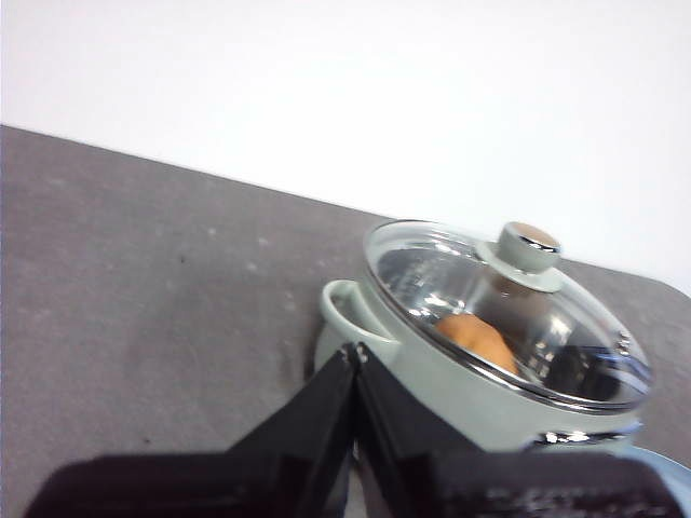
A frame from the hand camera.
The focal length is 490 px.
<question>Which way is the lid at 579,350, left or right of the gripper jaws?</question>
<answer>right</answer>
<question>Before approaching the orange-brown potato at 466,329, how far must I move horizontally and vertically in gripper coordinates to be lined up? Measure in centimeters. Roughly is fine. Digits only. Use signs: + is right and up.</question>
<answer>[9, -12]</answer>
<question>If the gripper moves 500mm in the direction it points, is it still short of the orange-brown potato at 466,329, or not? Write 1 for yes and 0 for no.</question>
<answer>0</answer>
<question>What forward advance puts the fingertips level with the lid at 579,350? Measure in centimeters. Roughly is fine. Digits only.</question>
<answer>26</answer>
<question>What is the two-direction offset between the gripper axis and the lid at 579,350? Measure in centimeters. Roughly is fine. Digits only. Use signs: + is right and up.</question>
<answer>[20, -15]</answer>
